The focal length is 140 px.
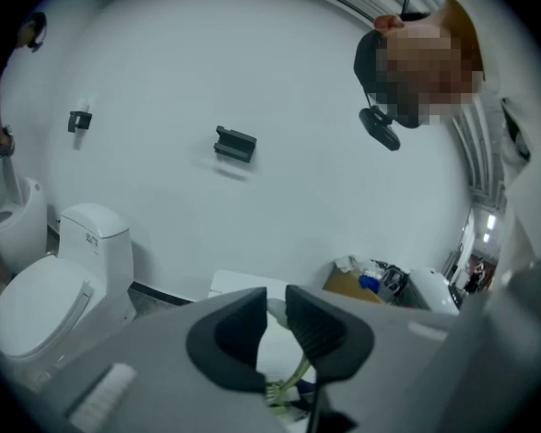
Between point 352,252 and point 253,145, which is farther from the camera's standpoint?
point 352,252

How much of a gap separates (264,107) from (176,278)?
1.083m

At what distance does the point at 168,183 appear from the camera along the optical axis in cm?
60.0

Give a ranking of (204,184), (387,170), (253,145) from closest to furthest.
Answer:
1. (253,145)
2. (204,184)
3. (387,170)

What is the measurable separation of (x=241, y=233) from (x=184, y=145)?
524mm

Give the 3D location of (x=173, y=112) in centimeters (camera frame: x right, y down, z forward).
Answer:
(-47.3, -50.5, 50.7)

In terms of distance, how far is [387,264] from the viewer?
0.839m

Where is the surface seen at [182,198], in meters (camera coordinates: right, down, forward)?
(-0.443, -0.091, 0.629)

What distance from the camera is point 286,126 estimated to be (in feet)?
1.951

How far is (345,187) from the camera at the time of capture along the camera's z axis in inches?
27.85

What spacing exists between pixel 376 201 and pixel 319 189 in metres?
0.427

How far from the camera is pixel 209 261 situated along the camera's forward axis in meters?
0.734

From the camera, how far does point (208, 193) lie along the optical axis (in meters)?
0.640

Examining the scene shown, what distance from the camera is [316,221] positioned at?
74.3 centimetres

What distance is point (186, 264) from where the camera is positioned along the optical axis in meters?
0.726

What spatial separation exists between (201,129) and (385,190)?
43.97 inches

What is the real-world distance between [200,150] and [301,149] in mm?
484

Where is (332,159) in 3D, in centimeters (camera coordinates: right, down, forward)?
(32.0, -29.7, 65.9)

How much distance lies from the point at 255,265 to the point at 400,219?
43.73 inches

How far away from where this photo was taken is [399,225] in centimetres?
83.7

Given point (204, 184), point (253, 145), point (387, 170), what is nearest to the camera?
point (253, 145)

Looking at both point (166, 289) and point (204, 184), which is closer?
point (204, 184)

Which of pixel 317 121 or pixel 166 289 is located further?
pixel 166 289
